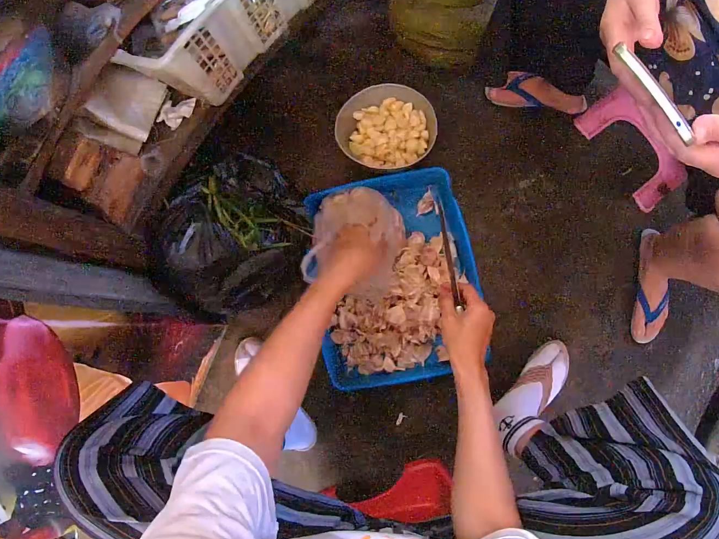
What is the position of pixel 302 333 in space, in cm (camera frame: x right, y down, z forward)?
(-6.0, 6.6, 34.4)

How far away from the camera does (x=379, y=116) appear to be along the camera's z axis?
0.620 meters

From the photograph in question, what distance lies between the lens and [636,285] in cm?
53.3

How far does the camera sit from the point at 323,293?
372 mm

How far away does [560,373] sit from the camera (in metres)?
0.526

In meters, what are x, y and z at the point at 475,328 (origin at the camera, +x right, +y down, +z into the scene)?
(0.144, 0.073, 0.396)

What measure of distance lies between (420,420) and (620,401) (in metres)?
0.365

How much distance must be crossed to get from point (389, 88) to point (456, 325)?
48.0 centimetres

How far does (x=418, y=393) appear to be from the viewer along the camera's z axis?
0.593 meters

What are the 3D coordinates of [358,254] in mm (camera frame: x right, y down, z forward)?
(-1, -19, 425)

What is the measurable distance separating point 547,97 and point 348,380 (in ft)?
2.435

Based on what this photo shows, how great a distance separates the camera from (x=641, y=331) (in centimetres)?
51.5

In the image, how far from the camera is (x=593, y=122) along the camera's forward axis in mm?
580

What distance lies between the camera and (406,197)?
0.618 metres

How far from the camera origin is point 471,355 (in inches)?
15.17

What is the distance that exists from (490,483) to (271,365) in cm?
26.9
